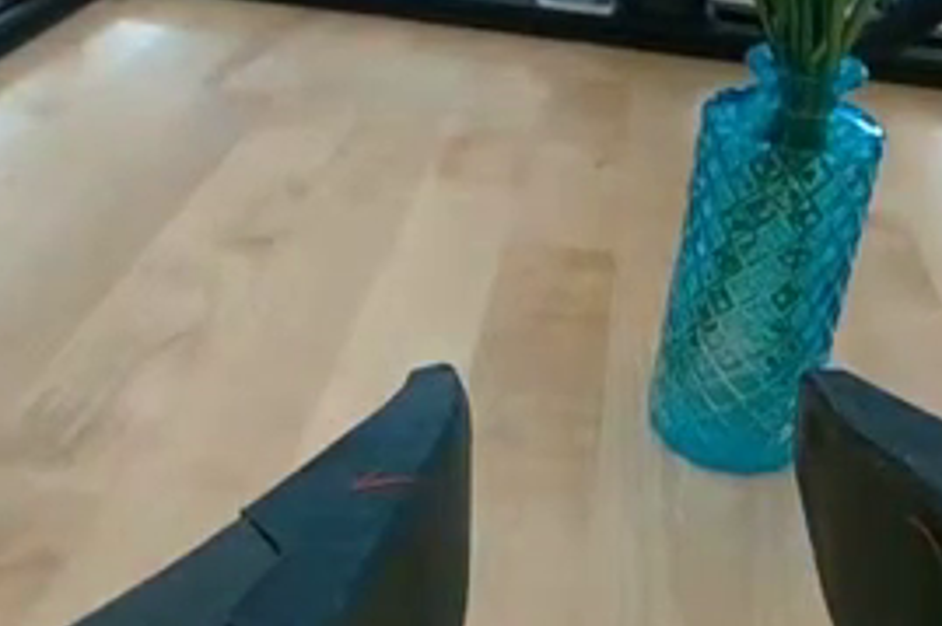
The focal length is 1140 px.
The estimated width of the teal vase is 5.2 centimeters.
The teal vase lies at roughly 33.0 centimeters from the camera.
